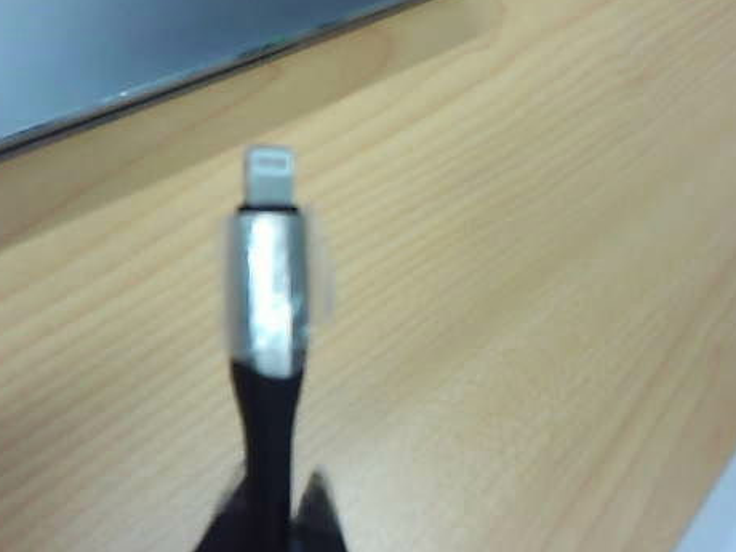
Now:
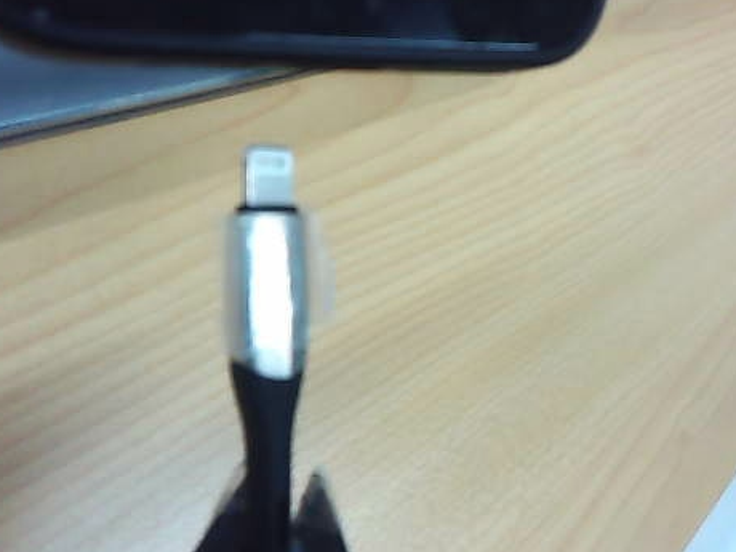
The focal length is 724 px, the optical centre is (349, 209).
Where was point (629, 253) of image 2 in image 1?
[637, 181]
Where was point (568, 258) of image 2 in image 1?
[573, 193]
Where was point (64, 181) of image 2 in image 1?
[72, 181]
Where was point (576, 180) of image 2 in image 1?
[573, 117]
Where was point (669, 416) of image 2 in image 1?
[698, 332]
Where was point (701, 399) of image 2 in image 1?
[732, 312]
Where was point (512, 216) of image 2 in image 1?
[509, 160]
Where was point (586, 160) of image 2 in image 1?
[581, 97]
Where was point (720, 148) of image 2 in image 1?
[726, 66]
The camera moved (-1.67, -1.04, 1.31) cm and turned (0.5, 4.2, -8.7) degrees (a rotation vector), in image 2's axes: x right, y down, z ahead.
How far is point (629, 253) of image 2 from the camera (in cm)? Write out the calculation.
In image 1: (637, 181)
Lens distortion: small
Without the rotation = (637, 181) rotated by (-0.5, -4.2, 8.7) degrees = (578, 227)
Parallax in x = 578 − 629 = -51 px
Pixels from centre = 578 − 349 = 229 px
Depth = (focal length × move right − pixels from centre × move ahead) / parallax = (724 × (-1.67) − 229 × 1.31) / (-51) = (-1209.08 − 299.99) / (-51) = -1509.07 / (-51) = 29.6 cm
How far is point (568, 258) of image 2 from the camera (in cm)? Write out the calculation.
In image 1: (573, 193)
Lens distortion: small
Without the rotation = (573, 193) rotated by (-0.5, -4.2, 8.7) degrees = (516, 229)
Parallax in x = 516 − 568 = -52 px
Pixels from centre = 516 − 349 = 167 px
Depth = (focal length × move right − pixels from centre × move ahead) / parallax = (724 × (-1.67) − 167 × 1.31) / (-52) = (-1209.08 − 218.77) / (-52) = -1427.85 / (-52) = 27.5 cm
